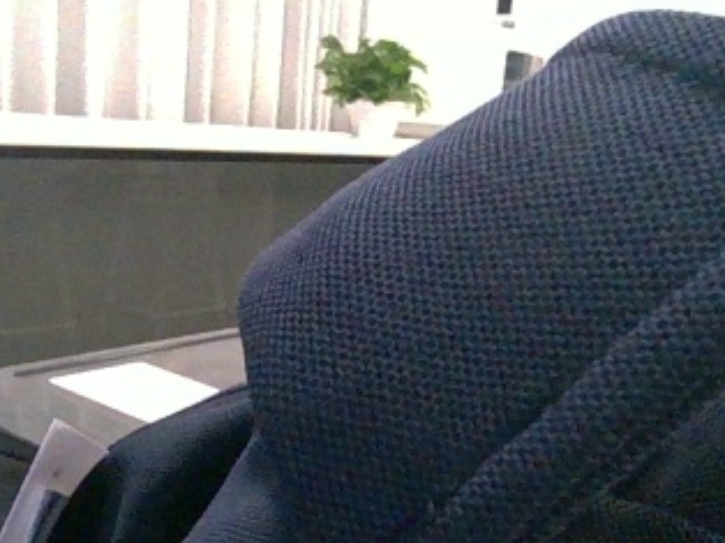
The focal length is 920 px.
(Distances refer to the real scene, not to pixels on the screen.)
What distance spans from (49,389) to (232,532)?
50.3 cm

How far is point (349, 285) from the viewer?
0.081 meters

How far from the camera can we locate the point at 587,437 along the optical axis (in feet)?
0.221

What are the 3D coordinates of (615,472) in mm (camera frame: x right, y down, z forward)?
(19, 15, 68)

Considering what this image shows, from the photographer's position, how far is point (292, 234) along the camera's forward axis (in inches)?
3.52

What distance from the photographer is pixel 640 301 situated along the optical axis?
0.229 ft

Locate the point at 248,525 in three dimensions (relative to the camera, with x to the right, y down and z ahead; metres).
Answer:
(-0.013, 0.029, 0.102)

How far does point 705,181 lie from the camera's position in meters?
0.072

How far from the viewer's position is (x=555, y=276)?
2.90 inches

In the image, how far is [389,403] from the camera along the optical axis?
7.6 centimetres

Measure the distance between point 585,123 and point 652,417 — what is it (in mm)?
26

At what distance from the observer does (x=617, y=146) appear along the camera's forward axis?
7.6 centimetres

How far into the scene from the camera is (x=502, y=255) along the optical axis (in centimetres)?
7.6

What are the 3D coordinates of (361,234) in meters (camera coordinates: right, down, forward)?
(0.000, -0.003, 0.083)
